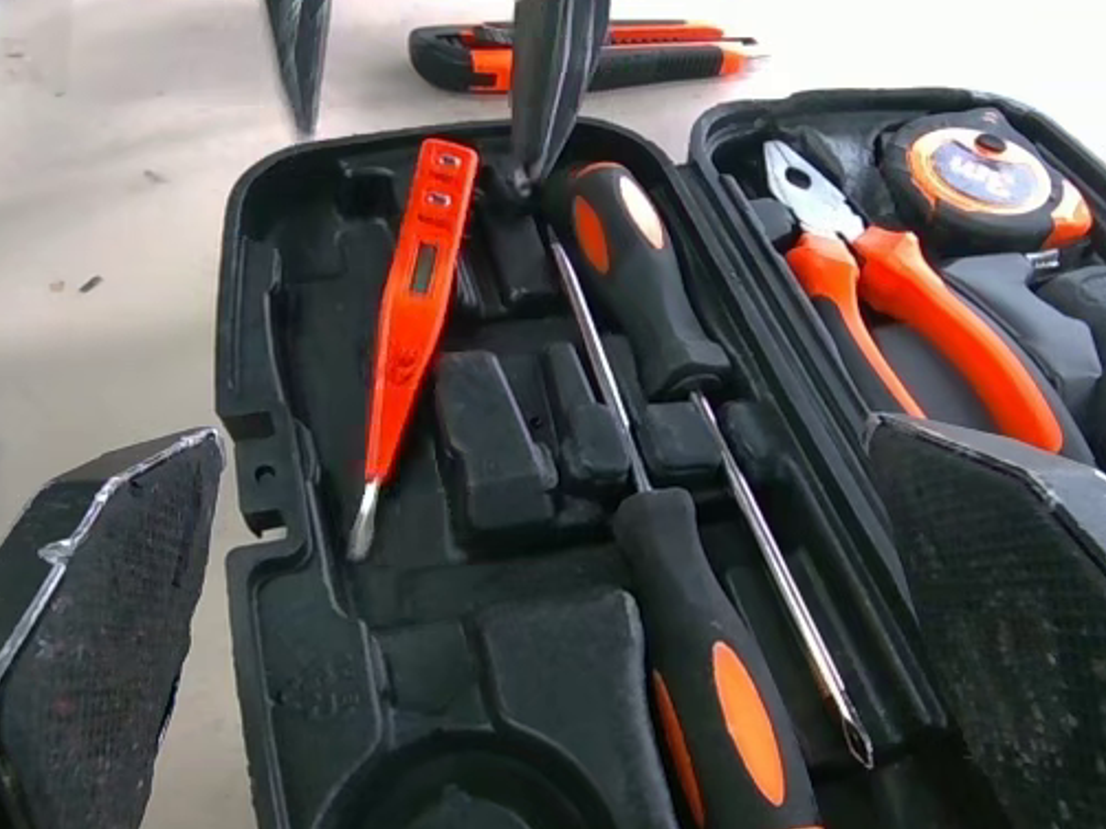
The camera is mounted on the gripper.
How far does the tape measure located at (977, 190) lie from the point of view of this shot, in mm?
263 mm.
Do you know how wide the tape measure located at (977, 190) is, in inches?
2.1 in.
